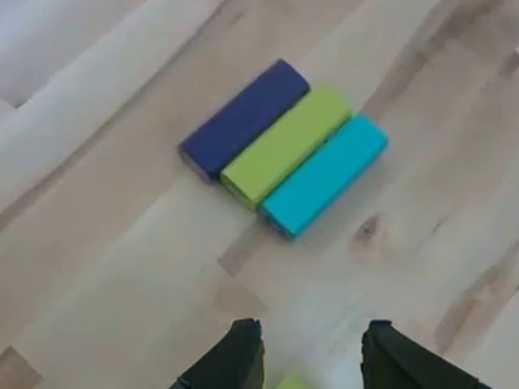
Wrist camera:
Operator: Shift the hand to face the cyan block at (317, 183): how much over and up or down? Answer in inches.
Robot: The move is 0.5 inches right and 0.3 inches up.
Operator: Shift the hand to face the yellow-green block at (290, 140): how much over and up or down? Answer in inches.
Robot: The move is 0.0 inches left and 1.1 inches up.
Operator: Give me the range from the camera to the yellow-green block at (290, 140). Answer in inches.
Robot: It's about 9.8 inches away.
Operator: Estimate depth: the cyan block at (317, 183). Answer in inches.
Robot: 9.7 inches from the camera.
